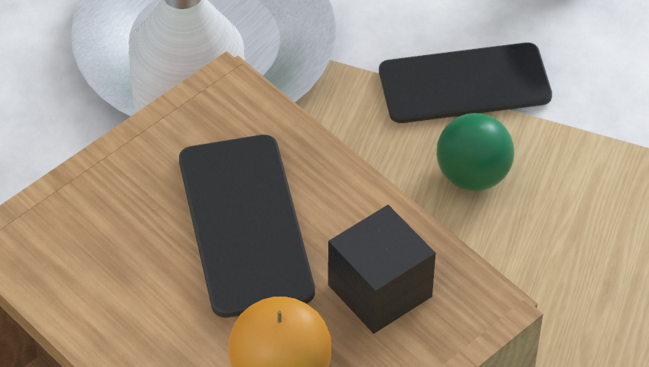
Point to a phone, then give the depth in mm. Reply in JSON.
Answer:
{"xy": [245, 223], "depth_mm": 1463}

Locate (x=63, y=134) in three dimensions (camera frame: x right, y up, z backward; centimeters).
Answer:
(-22.9, 4.3, -190.4)

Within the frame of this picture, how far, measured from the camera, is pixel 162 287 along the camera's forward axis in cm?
144.1

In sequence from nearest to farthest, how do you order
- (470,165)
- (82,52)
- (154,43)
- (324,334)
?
(324,334), (154,43), (470,165), (82,52)

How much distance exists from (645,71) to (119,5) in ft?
1.579

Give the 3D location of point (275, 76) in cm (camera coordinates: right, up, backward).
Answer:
(-4.4, 9.5, -193.4)

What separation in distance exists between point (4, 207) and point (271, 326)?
9.36 inches

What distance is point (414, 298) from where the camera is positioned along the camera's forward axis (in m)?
1.422

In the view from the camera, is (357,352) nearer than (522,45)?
Yes

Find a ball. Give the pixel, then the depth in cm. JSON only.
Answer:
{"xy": [475, 151], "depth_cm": 181.7}

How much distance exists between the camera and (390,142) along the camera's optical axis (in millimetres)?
1899

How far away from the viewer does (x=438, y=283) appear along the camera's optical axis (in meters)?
1.444

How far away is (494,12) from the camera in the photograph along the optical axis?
6.549 ft

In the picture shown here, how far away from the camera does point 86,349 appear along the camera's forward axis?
4.624ft

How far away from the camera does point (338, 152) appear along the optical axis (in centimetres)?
151.2

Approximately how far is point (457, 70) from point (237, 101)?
0.441 meters

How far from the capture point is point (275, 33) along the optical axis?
77.63 inches

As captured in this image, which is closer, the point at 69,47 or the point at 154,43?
the point at 154,43

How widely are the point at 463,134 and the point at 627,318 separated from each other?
0.675 feet
